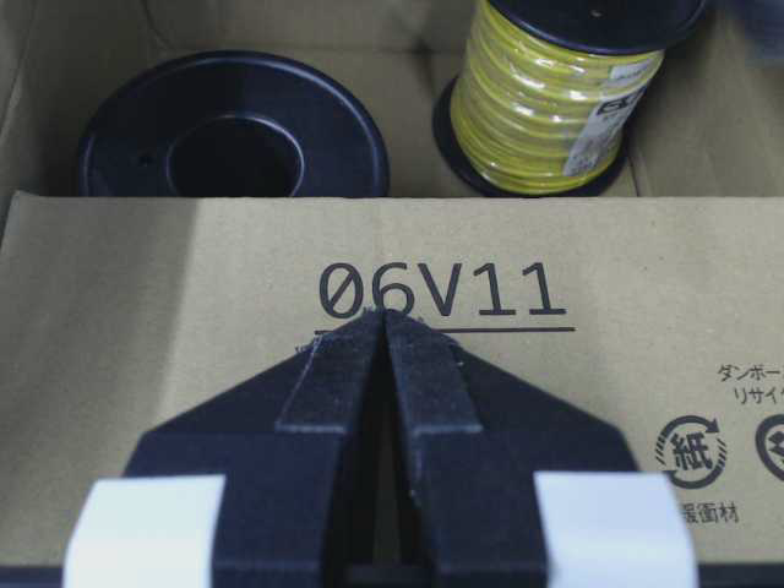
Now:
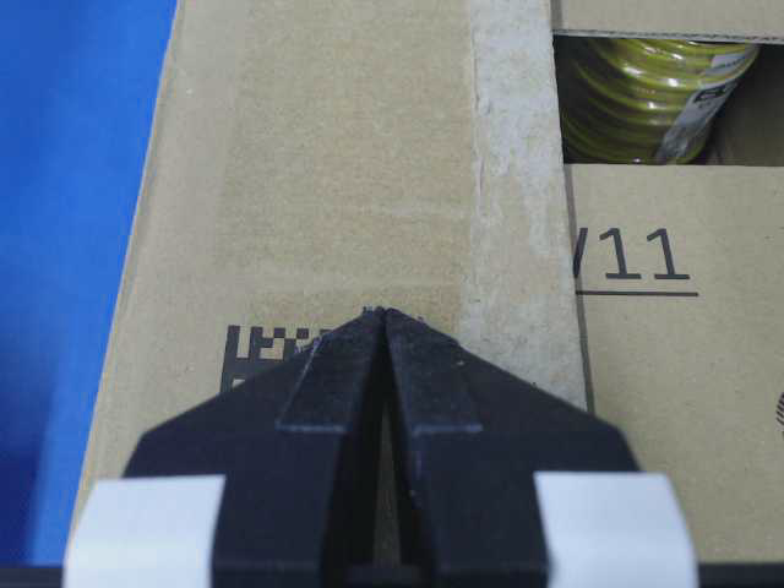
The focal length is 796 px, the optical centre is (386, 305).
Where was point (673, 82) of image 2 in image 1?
[574, 95]
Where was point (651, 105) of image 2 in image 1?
[554, 118]
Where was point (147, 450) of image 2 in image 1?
on the gripper
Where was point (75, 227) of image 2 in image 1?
out of view
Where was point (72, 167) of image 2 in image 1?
out of view
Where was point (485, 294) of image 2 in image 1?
hidden
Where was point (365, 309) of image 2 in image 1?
moved
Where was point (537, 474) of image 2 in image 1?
on the gripper
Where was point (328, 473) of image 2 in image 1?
on the gripper
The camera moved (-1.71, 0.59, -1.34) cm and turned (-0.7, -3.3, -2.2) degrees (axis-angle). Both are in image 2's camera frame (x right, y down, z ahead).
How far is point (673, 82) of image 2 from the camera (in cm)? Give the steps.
In image 1: (574, 95)
Lens distortion: small
Corrected for the turn = (574, 95) rotated by (0.7, 3.3, 2.2) degrees = (632, 90)
Parallax in x = 632 - 673 = -41 px
Pixels from centre = 632 - 386 = 246 px
Depth = (focal length * move right - pixels from centre * move ahead) / parallax = (796 * (-1.71) - 246 * (-1.34)) / (-41) = (-1361.16 - (-329.64)) / (-41) = -1031.52 / (-41) = 25.2 cm
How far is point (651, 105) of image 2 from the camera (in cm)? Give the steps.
In image 1: (554, 118)
Lens distortion: small
Corrected for the turn = (554, 118) rotated by (0.7, 3.3, 2.2) degrees = (611, 113)
Parallax in x = 611 - 651 = -40 px
Pixels from centre = 611 - 386 = 225 px
Depth = (focal length * move right - pixels from centre * move ahead) / parallax = (796 * (-1.71) - 225 * (-1.34)) / (-40) = (-1361.16 - (-301.5)) / (-40) = -1059.66 / (-40) = 26.5 cm
